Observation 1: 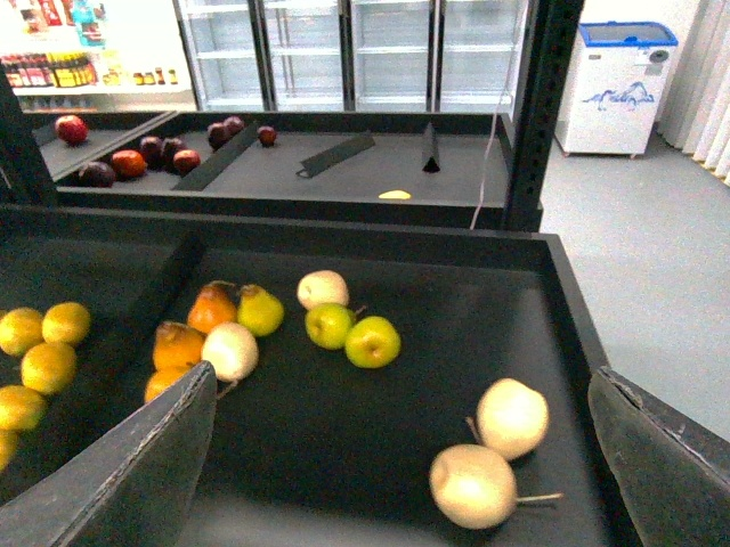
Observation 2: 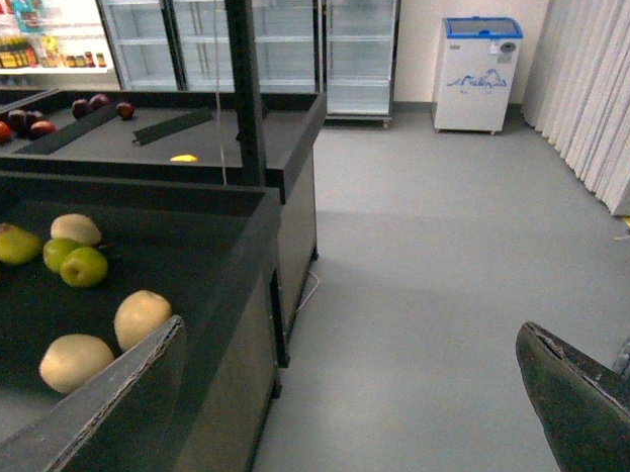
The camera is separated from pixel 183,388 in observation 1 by 0.087 m.
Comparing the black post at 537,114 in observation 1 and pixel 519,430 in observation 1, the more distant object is the black post at 537,114 in observation 1.
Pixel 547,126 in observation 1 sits 0.742 m from the camera.
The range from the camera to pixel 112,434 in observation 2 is 0.070 m.
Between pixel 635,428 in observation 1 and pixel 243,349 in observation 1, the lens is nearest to pixel 635,428 in observation 1.
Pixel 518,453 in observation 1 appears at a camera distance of 0.513 m.
